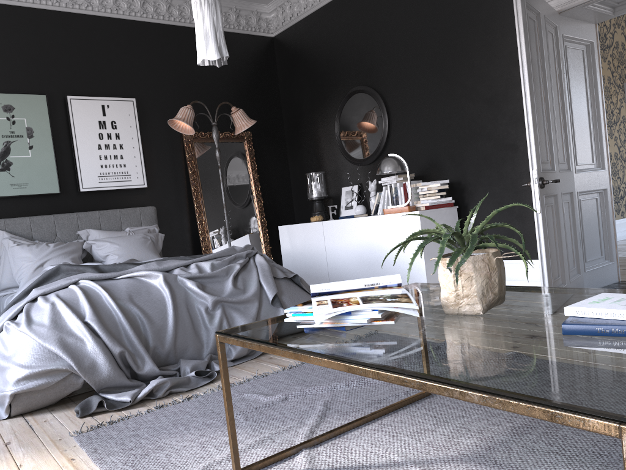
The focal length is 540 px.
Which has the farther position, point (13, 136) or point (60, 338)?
point (13, 136)

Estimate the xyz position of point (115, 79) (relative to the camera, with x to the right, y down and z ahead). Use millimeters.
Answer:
(-2299, -1934, 6300)

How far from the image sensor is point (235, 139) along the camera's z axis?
7.16m

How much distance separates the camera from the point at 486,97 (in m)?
5.06

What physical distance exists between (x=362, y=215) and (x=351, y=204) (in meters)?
0.84

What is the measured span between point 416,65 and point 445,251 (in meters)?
2.01

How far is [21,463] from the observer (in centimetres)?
244

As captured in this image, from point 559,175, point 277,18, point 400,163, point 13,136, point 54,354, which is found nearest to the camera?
point 54,354

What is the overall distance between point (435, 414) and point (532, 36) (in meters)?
2.84

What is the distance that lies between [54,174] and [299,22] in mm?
3629

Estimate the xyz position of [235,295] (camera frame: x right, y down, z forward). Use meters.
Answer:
(-0.57, 0.37, 3.98)

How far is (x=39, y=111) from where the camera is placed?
227 inches

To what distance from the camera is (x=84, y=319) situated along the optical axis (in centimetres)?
335

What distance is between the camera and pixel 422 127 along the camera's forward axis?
5710 millimetres

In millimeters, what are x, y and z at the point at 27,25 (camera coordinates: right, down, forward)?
(-3038, -2341, 5762)

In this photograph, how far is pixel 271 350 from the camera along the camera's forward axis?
1695mm

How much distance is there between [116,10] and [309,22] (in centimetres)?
234

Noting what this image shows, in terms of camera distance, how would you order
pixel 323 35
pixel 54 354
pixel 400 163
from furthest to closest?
pixel 323 35 > pixel 400 163 > pixel 54 354

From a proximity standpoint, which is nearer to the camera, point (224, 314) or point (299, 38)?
point (224, 314)

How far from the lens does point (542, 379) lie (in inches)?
42.4

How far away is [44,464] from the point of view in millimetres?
2391

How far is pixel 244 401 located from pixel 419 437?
3.51 ft

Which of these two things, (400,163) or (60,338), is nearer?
(60,338)
